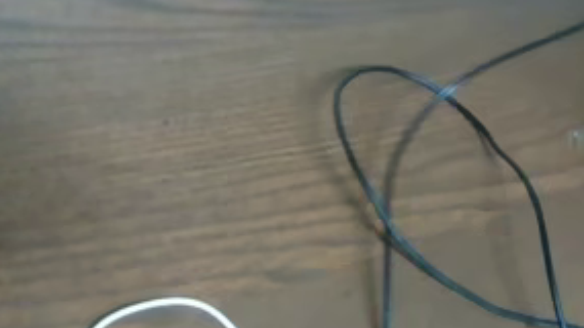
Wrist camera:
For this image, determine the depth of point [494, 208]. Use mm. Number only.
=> 509
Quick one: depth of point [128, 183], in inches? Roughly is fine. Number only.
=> 17
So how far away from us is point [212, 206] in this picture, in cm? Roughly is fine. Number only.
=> 43
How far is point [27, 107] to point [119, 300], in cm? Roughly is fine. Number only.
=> 14
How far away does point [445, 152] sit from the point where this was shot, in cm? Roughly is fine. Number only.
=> 52
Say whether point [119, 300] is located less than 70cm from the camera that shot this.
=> yes
